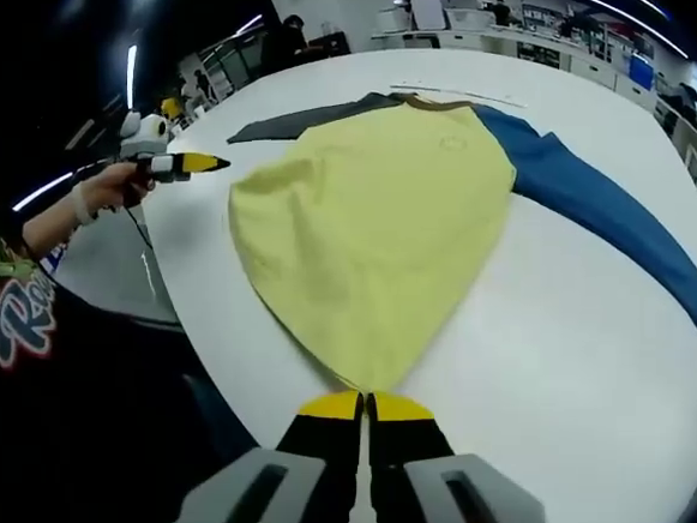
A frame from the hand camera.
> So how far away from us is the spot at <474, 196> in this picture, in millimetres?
About 204 mm.
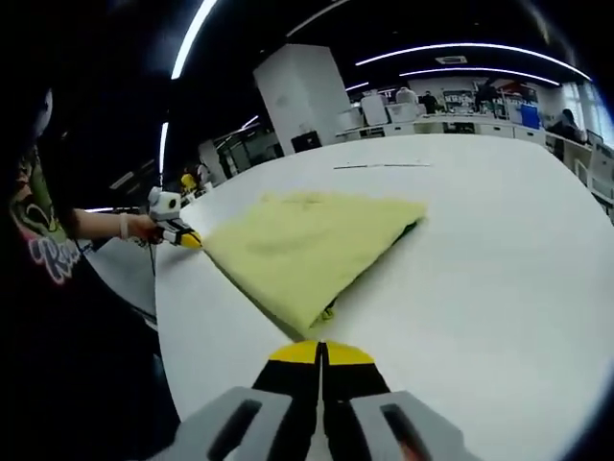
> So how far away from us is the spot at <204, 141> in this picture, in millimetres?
About 4762 mm.
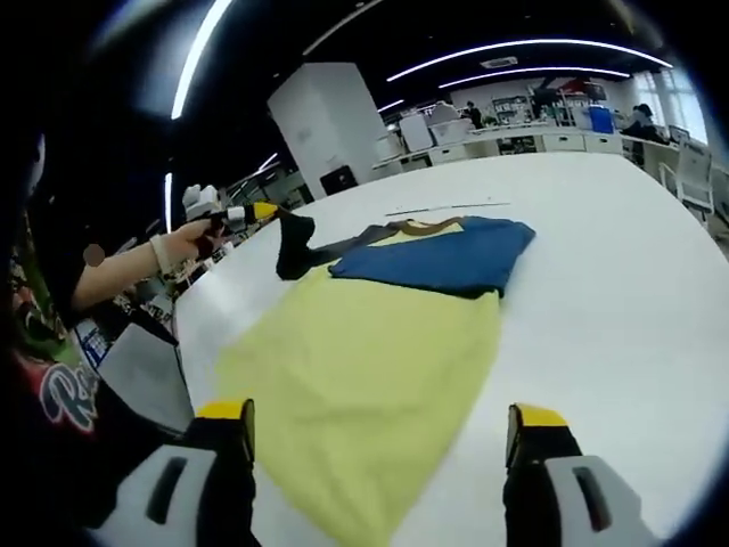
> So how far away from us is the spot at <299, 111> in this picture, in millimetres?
About 2354 mm.
